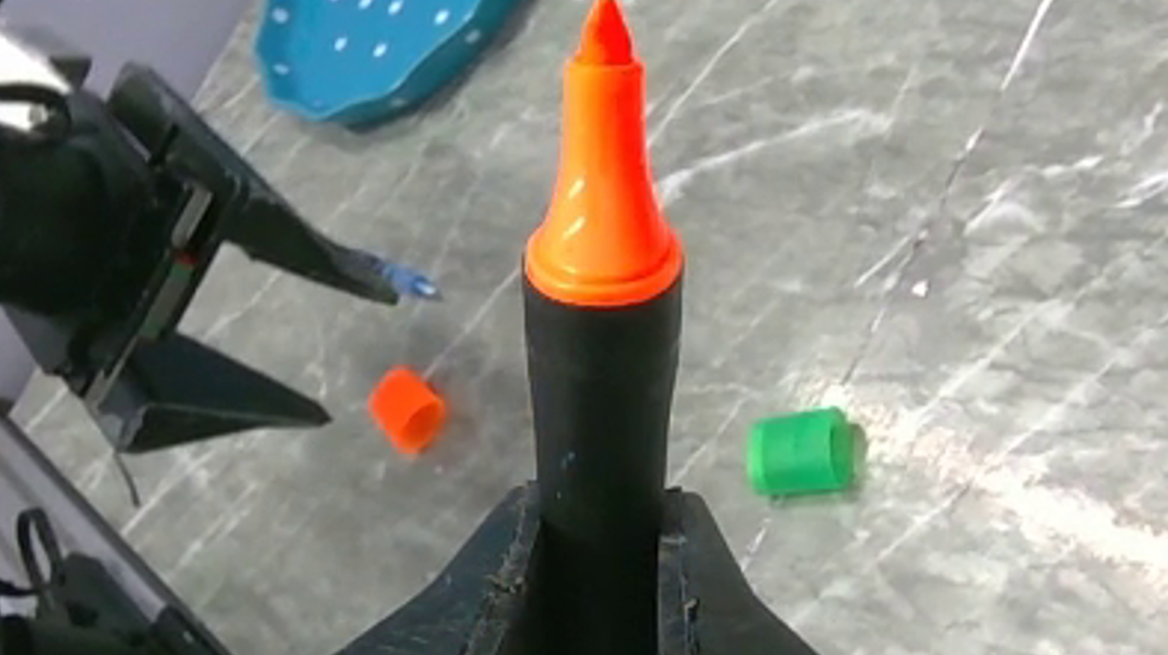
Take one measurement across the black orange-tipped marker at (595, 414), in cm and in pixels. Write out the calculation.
Real size ≈ 1.4 cm
Edge pixels: (535, 414), (668, 414)
Apparent size = 668 - 535 = 133 px
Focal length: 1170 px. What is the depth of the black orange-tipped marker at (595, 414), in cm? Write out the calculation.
Depth = focal length × real size / apparent size = 1170 × 1.4 / 133 = 12.3 cm
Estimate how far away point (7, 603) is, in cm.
57.5
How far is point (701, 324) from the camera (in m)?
0.431
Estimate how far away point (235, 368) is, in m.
0.425
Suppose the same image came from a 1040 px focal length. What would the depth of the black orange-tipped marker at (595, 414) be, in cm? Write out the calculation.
Depth = focal length × real size / apparent size = 1040 × 1.4 / 133 = 10.9 cm
